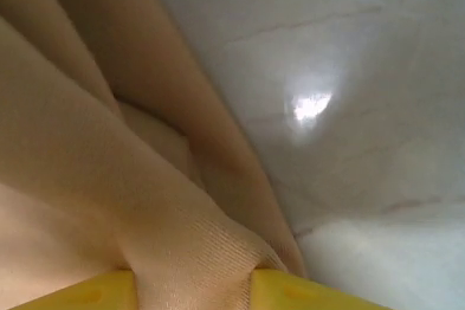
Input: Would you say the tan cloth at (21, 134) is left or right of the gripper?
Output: left
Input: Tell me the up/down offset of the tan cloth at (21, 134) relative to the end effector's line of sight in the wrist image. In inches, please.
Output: up: 1.4in
